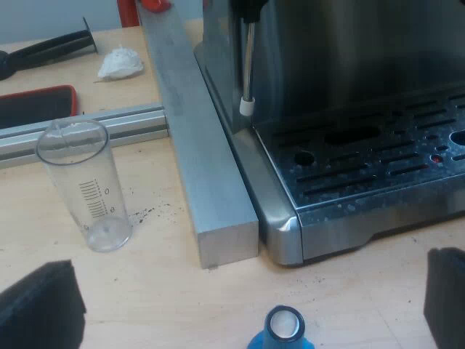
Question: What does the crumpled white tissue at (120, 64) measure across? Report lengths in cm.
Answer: 5.3 cm

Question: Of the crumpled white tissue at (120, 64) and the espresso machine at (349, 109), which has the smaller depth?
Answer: The espresso machine

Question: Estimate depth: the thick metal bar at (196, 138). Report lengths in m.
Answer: 0.421 m

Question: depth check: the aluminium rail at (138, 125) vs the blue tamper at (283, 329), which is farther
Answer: The aluminium rail

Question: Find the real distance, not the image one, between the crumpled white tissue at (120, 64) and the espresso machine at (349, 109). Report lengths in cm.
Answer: 30.4 cm

